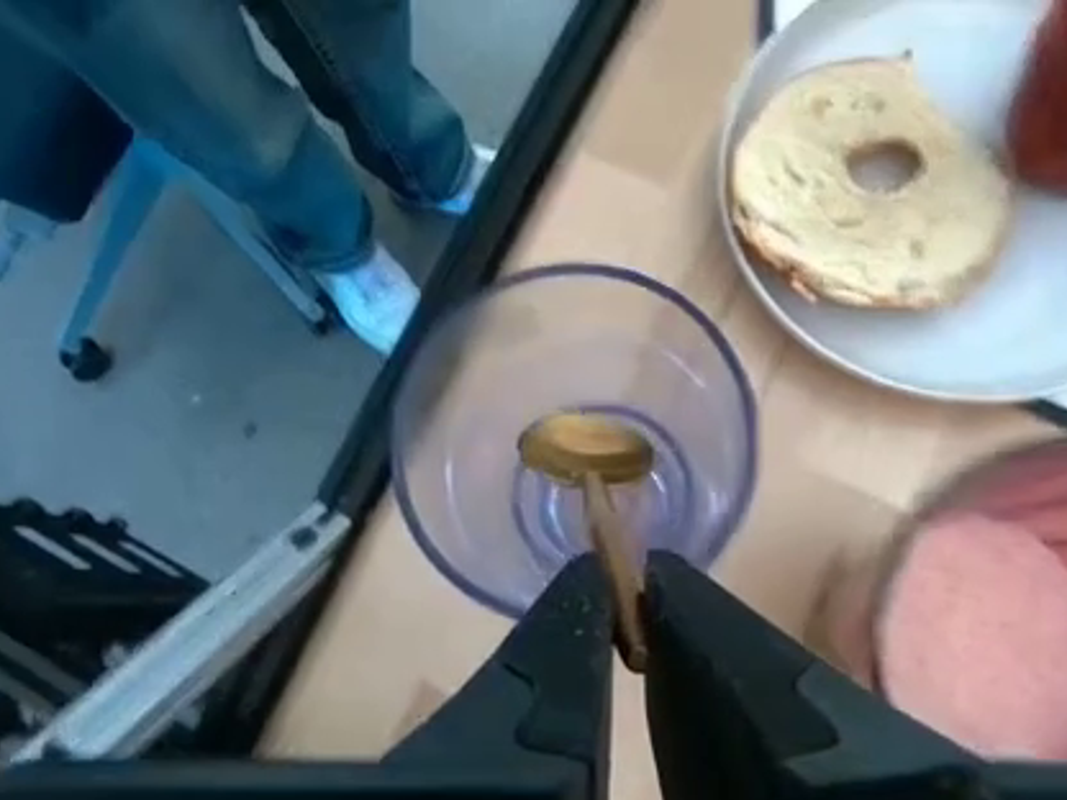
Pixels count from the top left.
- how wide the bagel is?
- approximately 10 cm
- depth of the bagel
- approximately 31 cm
